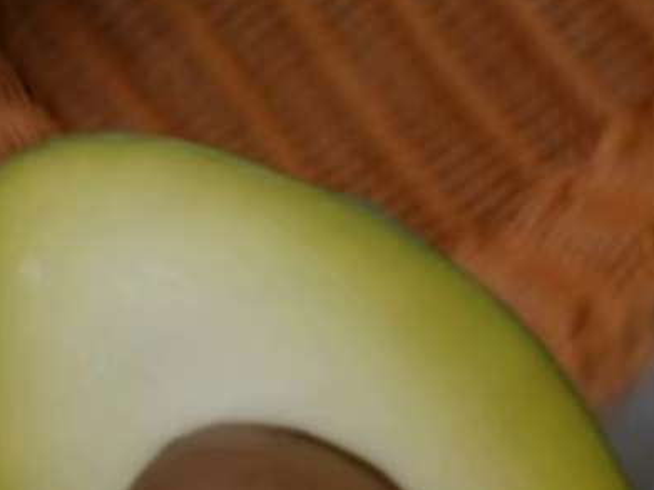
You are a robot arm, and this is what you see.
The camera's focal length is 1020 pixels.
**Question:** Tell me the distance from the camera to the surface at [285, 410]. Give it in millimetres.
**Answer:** 98 millimeters

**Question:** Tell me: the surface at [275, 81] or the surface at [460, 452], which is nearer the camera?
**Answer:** The surface at [460, 452]

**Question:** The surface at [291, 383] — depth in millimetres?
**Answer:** 98 millimeters

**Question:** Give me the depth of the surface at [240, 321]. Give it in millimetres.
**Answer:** 99 millimeters

